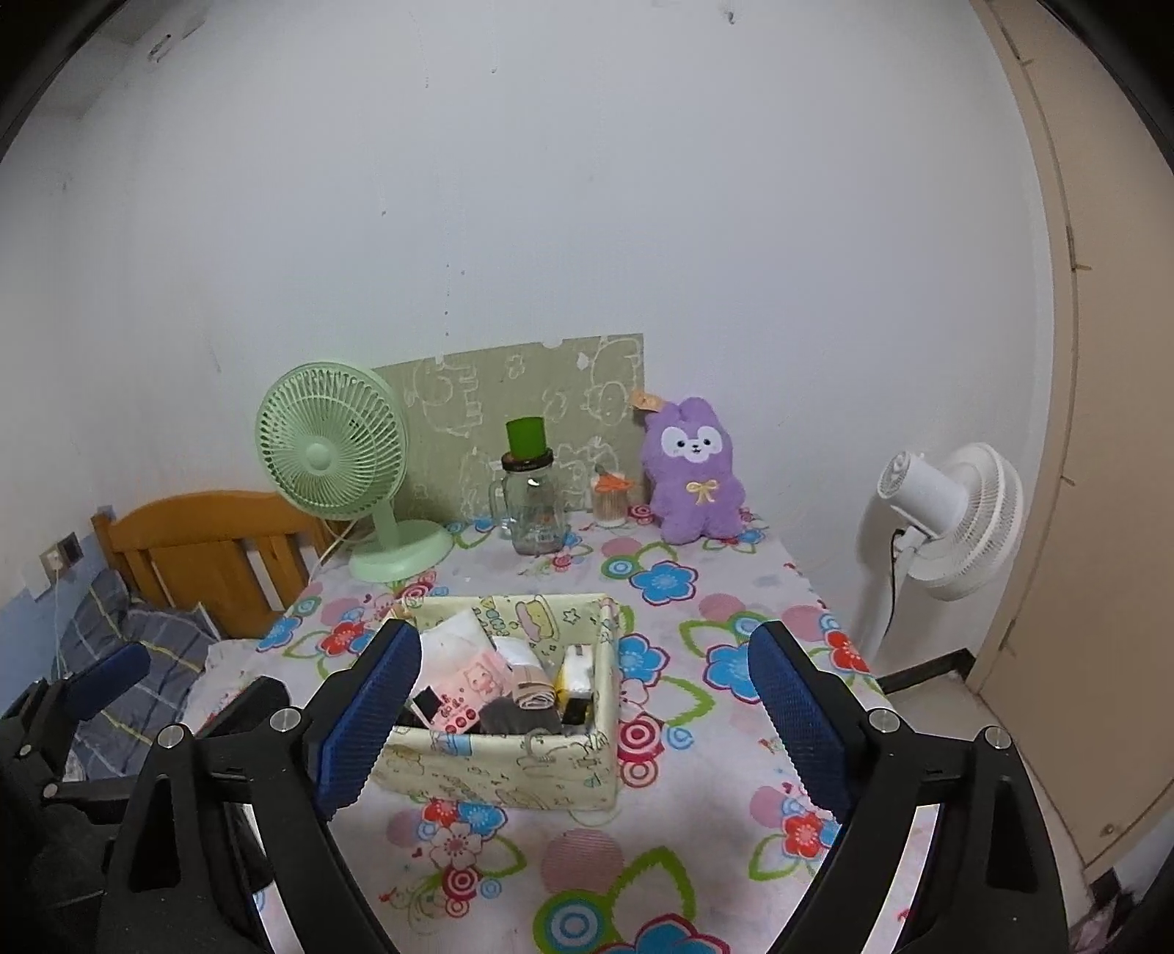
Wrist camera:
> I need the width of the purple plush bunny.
11.7 cm.
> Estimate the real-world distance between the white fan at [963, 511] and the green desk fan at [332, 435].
93.2 cm.
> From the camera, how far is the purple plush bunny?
61.8 cm.
